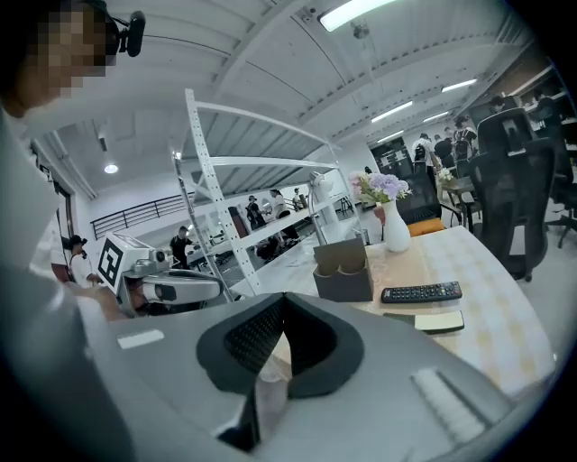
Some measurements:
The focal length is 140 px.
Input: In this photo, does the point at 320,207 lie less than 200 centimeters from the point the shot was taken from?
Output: yes
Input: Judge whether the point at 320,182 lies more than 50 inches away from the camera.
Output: no
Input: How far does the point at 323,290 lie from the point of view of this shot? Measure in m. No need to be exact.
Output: I'd estimate 0.39 meters.
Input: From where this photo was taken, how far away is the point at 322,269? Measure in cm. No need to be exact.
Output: I'd say 43 centimeters.
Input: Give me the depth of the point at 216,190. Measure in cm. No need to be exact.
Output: 57 centimeters or so.
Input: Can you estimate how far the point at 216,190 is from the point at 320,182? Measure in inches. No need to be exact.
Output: About 18 inches apart.
